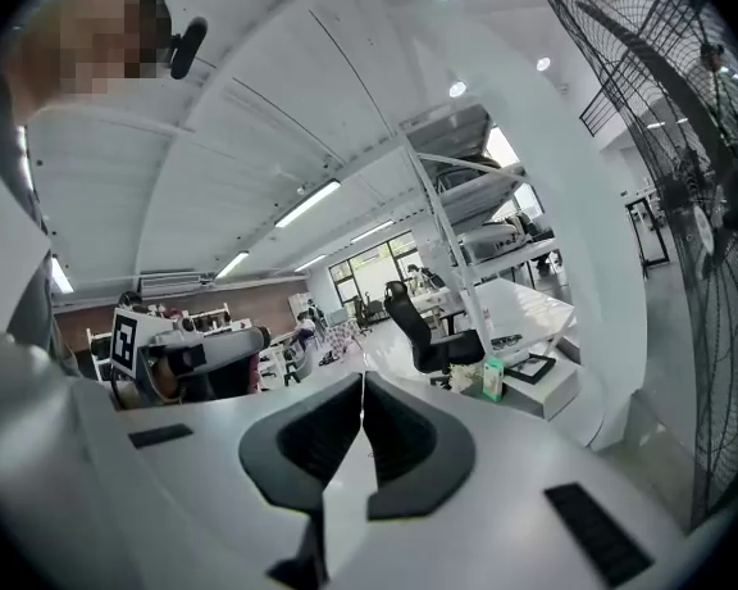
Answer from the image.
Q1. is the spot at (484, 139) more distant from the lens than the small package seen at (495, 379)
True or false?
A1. True.

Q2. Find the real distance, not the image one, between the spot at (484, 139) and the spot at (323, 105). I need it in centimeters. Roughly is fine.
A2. A straight line from the spot at (484, 139) to the spot at (323, 105) would be 151 centimeters long.

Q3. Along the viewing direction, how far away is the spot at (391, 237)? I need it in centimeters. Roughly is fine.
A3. From the viewpoint of this photo, the spot at (391, 237) is 493 centimeters away.

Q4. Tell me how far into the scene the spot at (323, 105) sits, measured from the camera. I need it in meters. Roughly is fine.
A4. The spot at (323, 105) sits 1.35 meters from the camera.

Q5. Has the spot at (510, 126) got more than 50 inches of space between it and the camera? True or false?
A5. False.

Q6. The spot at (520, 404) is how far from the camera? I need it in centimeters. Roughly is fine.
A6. Relative to the camera, the spot at (520, 404) sits at a depth of 42 centimeters.

